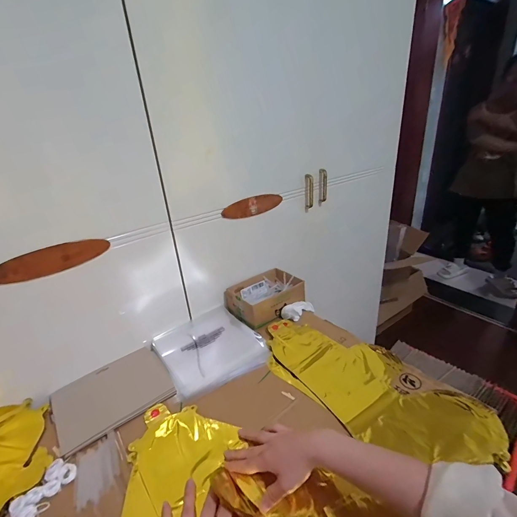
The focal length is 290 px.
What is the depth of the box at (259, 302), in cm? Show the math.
Edges: (232, 314), (302, 279)
Real size ≈ 21.6 cm
Apparent size = √((302 - 232)² + (314 - 279)²) = 78 px
Depth = focal length × real size / apparent size = 290 × 21.6 / 78 = 80.3 cm
